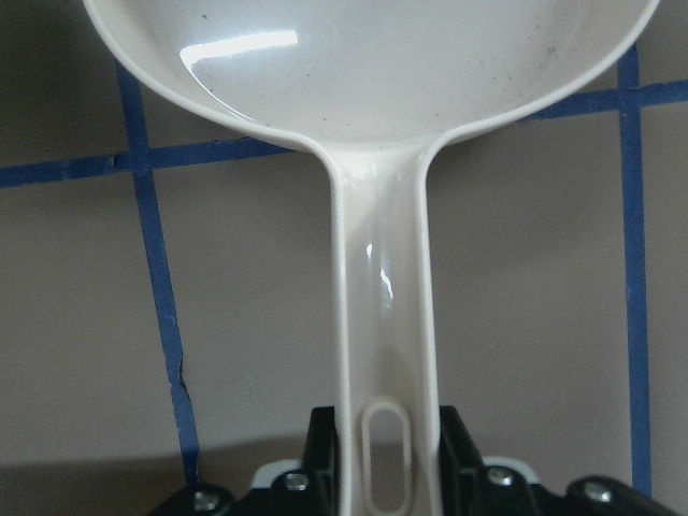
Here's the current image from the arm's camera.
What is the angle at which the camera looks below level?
82°
